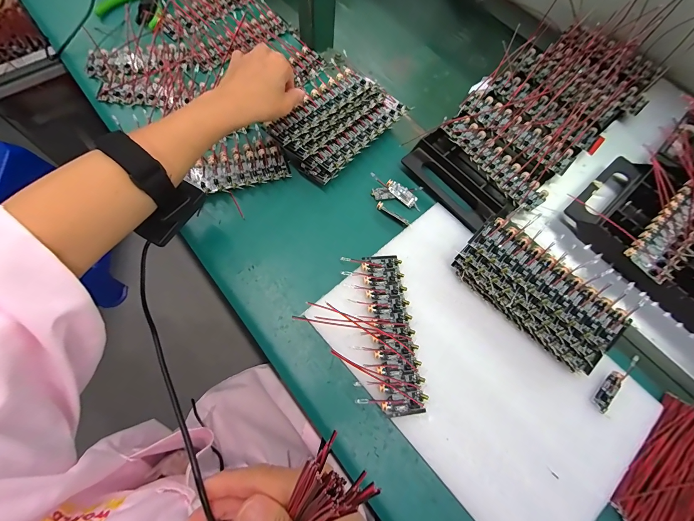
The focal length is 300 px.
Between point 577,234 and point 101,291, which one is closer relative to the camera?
point 577,234

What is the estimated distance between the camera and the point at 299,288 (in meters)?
0.345

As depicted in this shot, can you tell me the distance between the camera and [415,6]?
0.606 metres

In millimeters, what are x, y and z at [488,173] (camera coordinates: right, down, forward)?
(175, -107, 374)

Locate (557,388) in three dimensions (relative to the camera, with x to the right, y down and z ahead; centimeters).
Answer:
(21.7, 13.1, 31.1)

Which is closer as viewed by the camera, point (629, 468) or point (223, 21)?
point (629, 468)

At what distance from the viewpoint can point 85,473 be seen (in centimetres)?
18.1

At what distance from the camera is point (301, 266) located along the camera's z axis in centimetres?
35.9

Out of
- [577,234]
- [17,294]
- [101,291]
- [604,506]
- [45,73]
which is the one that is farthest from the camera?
[101,291]

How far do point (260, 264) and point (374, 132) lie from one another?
22.8 cm

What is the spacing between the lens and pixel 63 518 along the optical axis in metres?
0.179

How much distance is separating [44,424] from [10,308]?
7.5cm

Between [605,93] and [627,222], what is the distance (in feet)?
0.763

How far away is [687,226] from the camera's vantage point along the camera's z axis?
1.116 ft

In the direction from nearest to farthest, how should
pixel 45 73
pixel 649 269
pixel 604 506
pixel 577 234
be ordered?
pixel 604 506 < pixel 649 269 < pixel 577 234 < pixel 45 73

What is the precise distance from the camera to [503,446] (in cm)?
29.1

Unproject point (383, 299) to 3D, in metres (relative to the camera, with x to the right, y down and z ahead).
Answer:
(0.040, 0.043, 0.330)

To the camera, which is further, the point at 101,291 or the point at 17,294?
the point at 101,291

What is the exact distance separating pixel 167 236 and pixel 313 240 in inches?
6.10

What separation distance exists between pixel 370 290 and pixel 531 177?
0.254 m

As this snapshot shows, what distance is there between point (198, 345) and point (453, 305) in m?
0.868

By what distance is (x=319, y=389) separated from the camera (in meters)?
0.310

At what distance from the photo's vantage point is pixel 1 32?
0.781 m
